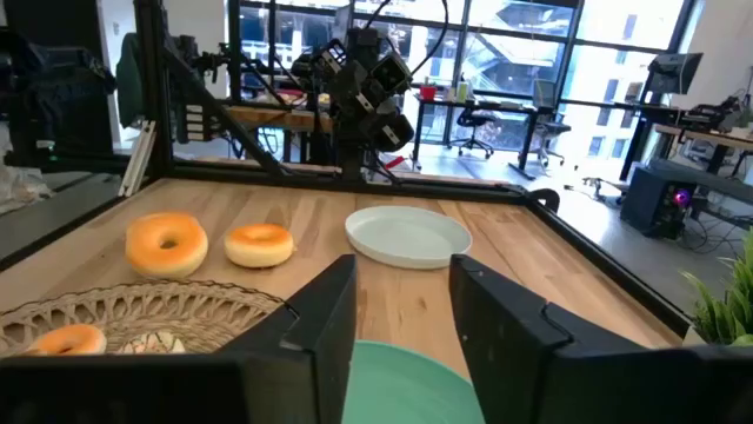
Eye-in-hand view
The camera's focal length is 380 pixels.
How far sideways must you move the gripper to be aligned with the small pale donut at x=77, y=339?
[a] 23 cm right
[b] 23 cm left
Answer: [b]
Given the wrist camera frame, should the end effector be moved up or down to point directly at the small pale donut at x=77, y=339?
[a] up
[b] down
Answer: [b]
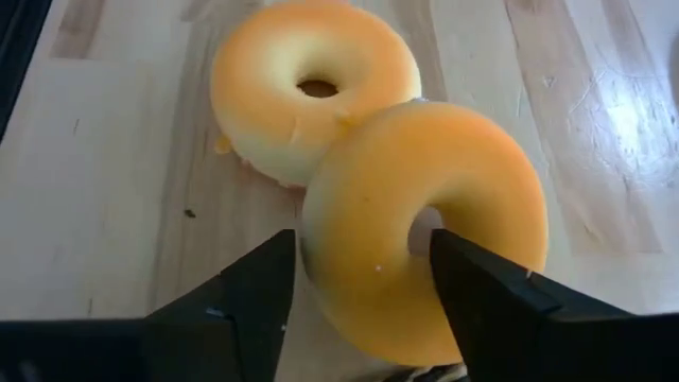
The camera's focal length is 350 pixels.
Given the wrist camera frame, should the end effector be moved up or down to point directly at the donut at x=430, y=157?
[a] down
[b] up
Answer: [b]
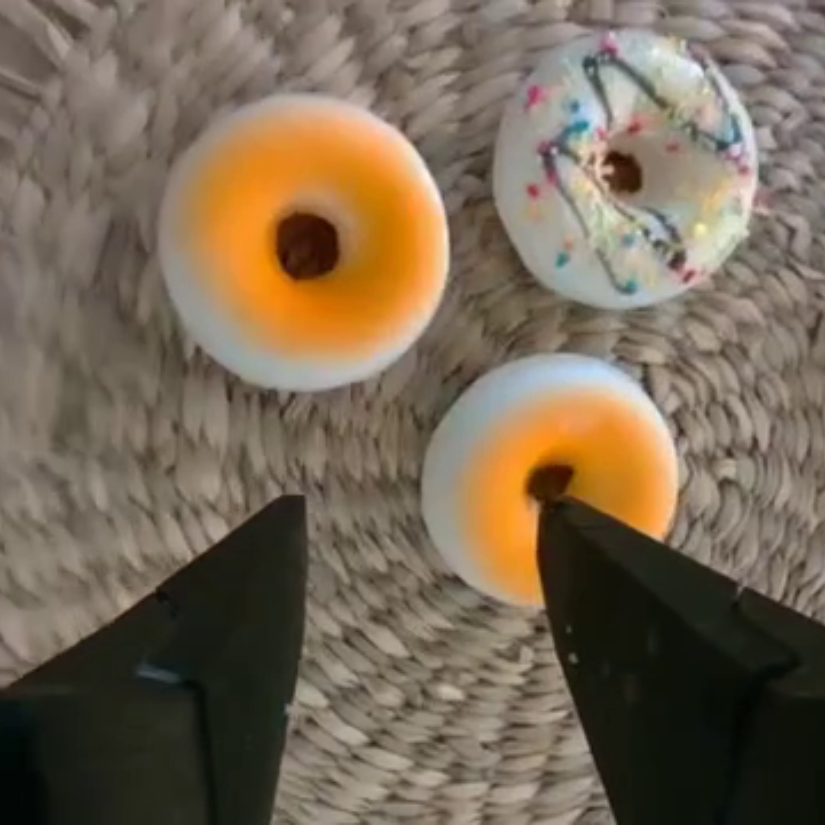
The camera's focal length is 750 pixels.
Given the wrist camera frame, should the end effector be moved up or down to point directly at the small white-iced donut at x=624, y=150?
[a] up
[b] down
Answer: [a]
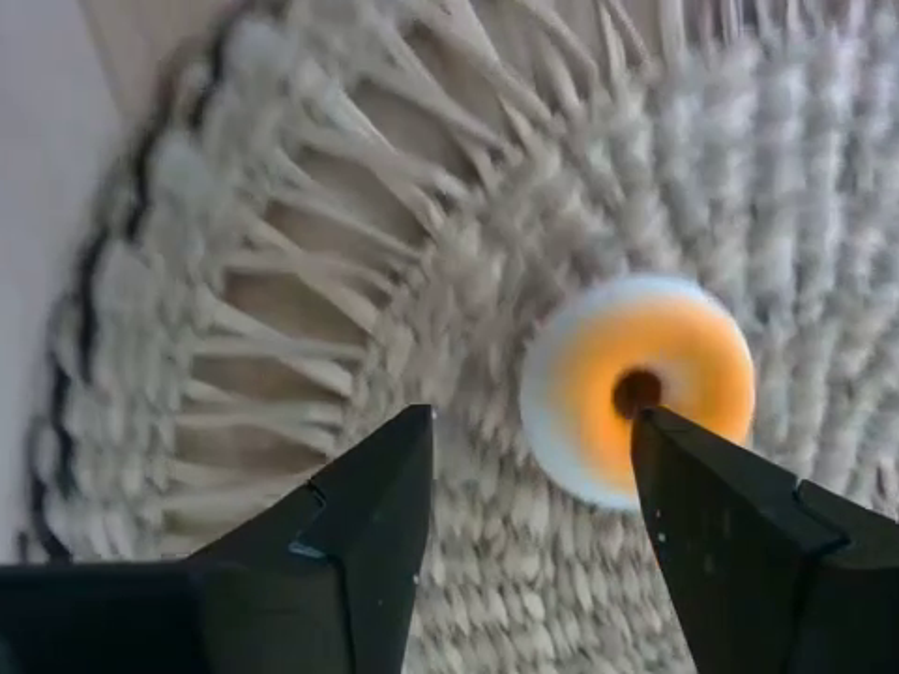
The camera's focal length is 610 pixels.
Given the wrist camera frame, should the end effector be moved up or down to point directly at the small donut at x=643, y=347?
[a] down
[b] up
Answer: [b]
